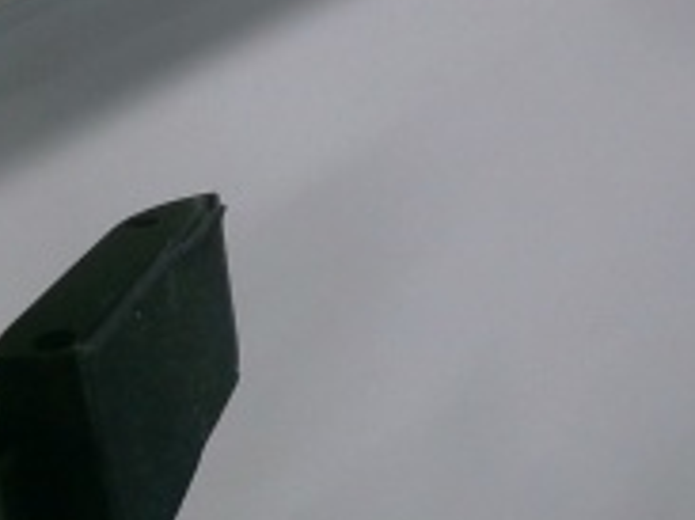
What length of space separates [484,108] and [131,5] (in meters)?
0.11

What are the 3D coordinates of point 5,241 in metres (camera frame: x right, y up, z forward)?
(-0.083, 0.005, 0.215)

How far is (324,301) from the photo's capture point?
0.22 meters

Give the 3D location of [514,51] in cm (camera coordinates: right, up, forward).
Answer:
(5.5, 6.8, 26.4)

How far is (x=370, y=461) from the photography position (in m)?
0.20

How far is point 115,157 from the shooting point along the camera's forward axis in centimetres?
22.9

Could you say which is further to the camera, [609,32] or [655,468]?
[609,32]

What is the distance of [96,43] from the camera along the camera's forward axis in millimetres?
242

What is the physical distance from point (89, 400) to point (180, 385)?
17 millimetres

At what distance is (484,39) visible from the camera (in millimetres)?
265

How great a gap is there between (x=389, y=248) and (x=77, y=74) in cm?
9.8

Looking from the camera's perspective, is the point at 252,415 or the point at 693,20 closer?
the point at 252,415

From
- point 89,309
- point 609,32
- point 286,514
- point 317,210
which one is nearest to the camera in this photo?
point 89,309

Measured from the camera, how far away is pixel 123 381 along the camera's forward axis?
80mm

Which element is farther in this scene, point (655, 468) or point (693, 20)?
point (693, 20)

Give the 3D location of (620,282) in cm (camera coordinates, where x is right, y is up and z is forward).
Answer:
(8.0, -0.7, 23.5)

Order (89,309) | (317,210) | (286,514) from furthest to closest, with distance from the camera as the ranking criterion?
(317,210) > (286,514) > (89,309)

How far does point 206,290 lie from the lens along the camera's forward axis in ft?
0.33

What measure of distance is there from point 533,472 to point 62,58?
6.69 inches

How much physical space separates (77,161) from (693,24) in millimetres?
209

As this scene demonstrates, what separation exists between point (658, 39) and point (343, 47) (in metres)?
0.11

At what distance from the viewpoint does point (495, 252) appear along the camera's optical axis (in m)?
0.23

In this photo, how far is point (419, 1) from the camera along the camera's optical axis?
0.875 ft
